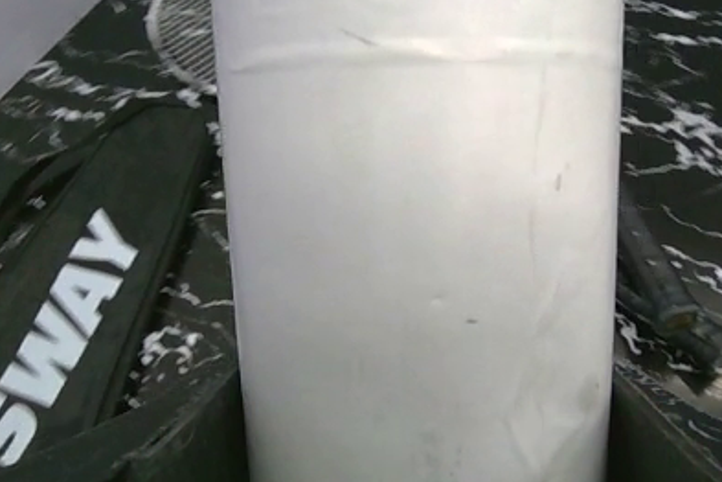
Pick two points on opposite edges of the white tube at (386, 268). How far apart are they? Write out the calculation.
True span ≈ 5.7 cm
Edge pixels: (234, 268), (612, 268)
Span in pixels = 612 - 234 = 378 px
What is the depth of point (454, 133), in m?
0.09
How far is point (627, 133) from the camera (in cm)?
56.8
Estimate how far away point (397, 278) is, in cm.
9.3
